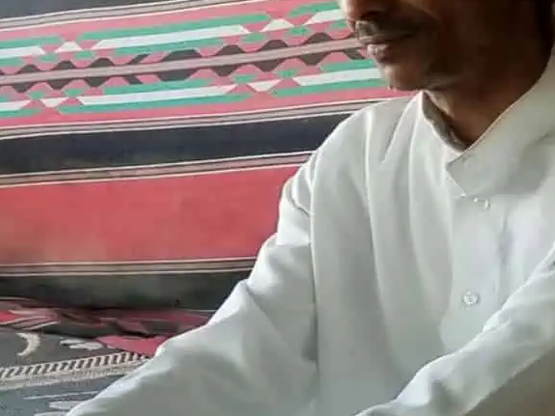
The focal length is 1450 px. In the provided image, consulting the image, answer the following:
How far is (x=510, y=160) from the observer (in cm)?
147

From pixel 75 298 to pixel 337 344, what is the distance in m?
2.28

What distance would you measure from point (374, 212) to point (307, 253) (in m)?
0.10

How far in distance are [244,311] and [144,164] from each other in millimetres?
2014

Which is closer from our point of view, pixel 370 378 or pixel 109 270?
pixel 370 378

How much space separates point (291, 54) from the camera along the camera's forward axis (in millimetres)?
3275

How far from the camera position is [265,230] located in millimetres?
3420

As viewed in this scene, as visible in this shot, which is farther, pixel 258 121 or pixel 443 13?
pixel 258 121

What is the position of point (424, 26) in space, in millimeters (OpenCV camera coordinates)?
(150, -186, 1492)

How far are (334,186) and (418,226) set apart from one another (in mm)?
121

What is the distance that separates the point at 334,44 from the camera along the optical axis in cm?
320

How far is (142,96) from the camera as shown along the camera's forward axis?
11.7ft

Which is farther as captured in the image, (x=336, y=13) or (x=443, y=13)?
(x=336, y=13)

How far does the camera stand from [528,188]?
1.48m

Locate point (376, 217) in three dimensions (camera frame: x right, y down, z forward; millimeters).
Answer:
(110, 11, 1604)

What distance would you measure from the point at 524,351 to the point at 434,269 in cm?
31

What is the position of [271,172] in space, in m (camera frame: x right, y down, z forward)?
(-0.01, -0.08, 3.39)

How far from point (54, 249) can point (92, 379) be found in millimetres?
850

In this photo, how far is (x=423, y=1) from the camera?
149 cm

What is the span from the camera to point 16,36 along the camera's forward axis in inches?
147

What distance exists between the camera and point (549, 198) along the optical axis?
1.45 m
